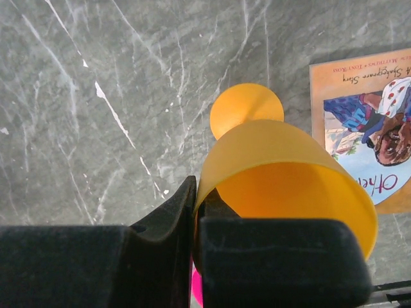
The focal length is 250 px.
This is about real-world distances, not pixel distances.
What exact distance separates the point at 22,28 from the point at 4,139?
17.3cm

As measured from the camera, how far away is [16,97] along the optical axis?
349mm

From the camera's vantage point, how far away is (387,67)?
255mm

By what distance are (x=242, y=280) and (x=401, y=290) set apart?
1.603 ft

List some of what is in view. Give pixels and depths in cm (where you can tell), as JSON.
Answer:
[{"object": "picture book", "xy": [369, 128], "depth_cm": 28.2}, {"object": "orange wine glass", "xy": [282, 166]}]

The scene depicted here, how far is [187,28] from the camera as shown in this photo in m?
0.279

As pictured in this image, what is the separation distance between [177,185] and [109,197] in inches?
4.52

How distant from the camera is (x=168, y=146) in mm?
340

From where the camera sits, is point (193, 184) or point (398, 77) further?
point (398, 77)

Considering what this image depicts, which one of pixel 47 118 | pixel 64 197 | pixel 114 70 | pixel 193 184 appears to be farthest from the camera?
pixel 64 197

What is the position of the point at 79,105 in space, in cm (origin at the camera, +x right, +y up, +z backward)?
(-17.6, 6.4, -33.7)

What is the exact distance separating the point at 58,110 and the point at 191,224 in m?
0.346

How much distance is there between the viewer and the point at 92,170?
14.82 inches

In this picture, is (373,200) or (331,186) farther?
(373,200)

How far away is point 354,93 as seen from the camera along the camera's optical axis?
0.269 m

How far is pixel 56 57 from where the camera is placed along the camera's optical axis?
12.45 inches

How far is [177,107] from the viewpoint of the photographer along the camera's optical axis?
0.317m

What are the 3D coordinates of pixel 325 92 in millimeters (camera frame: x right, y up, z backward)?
(125, 65, -273)
